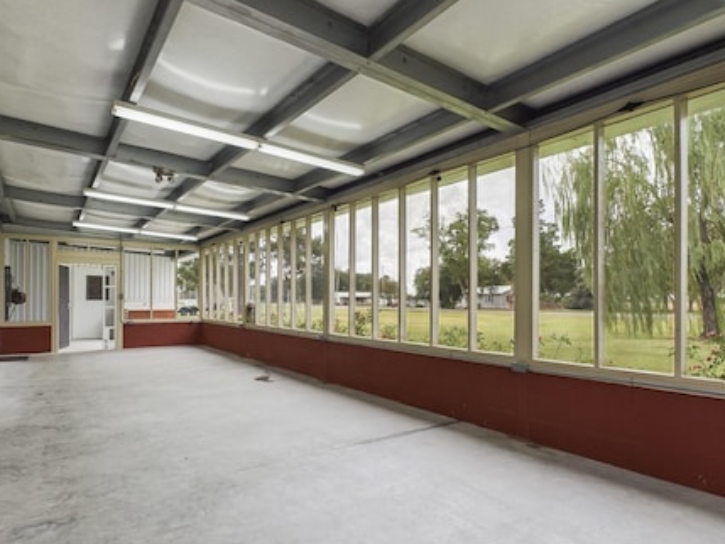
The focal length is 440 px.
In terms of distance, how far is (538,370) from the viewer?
418 cm

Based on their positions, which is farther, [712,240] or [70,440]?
[70,440]

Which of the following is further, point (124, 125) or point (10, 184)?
point (10, 184)

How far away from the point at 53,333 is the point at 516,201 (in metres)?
11.1

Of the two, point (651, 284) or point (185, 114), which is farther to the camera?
point (185, 114)

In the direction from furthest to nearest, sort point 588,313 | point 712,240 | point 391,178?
point 391,178, point 588,313, point 712,240

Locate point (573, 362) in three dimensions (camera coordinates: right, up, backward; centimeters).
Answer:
(194, -85, -400)

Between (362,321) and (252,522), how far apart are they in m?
4.31

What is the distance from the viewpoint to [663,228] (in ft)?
11.8

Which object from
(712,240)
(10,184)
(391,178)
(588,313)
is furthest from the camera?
(10,184)

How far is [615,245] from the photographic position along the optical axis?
3.87m

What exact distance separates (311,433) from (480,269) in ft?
8.53

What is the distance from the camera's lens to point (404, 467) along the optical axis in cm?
345

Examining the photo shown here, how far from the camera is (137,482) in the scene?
3074 mm

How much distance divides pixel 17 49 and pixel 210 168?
2.75 metres

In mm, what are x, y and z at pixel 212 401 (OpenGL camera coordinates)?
(-2041, -1772, -5712)

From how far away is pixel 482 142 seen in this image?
489cm

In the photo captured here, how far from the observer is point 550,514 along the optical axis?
2.69 m

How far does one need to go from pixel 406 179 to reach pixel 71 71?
375 centimetres

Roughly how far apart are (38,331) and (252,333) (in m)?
5.37

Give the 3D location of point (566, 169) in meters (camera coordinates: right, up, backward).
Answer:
(1.94, 0.94, -4.30)

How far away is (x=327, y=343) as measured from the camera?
7.23m

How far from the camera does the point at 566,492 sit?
3.03 metres
